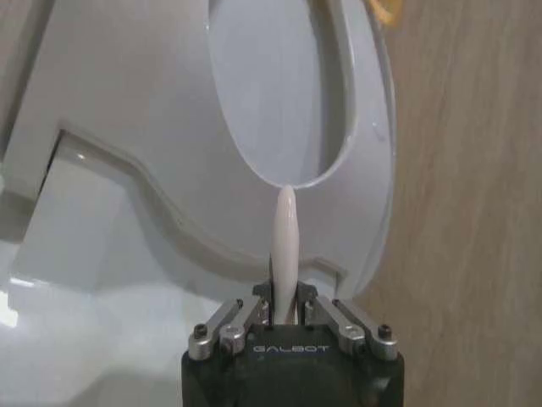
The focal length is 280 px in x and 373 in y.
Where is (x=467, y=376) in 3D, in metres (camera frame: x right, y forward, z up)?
(0.350, 0.490, -0.230)

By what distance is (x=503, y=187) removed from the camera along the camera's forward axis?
0.531m

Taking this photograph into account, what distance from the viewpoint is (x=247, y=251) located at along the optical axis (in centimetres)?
29.7

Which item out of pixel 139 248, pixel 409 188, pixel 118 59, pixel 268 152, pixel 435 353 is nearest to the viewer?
pixel 118 59

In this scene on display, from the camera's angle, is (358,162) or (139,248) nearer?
(139,248)

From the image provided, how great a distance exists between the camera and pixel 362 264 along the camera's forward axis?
36.6 cm

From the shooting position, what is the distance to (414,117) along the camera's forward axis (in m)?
0.736

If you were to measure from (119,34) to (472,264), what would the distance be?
0.630 metres

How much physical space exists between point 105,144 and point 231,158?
0.340 ft

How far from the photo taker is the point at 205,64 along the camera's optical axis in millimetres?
233

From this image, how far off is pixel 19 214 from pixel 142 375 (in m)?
0.130

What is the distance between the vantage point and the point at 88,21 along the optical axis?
198 mm

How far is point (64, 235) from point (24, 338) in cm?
5.9

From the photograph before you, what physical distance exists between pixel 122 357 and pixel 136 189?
10.3cm

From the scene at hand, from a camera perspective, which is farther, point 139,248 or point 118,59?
point 139,248

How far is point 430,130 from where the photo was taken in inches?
27.07

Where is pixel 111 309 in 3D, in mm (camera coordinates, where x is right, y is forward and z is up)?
(-138, 231, -66)

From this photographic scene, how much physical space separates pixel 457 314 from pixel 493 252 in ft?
0.358

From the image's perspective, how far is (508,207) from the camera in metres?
0.516

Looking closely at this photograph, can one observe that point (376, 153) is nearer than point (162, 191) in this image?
No

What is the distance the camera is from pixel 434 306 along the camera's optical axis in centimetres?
56.3

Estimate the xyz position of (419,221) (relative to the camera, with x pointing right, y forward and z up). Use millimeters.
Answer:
(342, 641, -27)

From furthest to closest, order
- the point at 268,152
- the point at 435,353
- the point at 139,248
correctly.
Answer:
the point at 435,353 > the point at 268,152 > the point at 139,248
